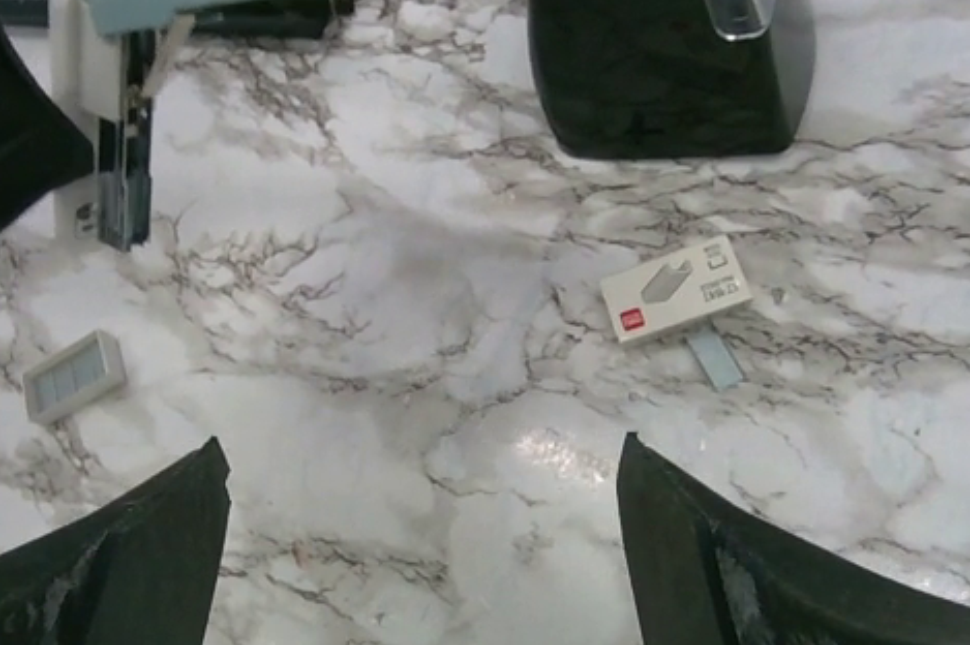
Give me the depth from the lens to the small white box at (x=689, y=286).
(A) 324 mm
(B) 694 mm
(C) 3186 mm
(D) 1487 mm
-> (A) 324 mm
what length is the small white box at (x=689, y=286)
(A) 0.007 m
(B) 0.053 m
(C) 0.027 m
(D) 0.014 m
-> (B) 0.053 m
